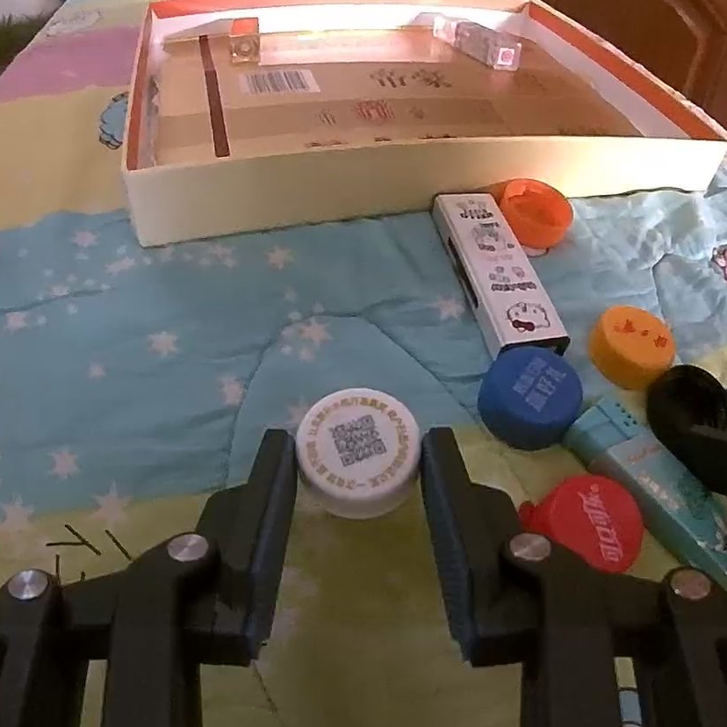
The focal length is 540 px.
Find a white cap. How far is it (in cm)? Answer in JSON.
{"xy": [359, 442], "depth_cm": 11.8}
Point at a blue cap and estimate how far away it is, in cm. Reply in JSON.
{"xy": [530, 391], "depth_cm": 14.6}
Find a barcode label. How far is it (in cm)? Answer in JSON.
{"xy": [271, 82], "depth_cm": 27.2}
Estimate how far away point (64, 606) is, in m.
0.066
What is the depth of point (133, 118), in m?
0.198
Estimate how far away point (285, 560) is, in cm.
11.8
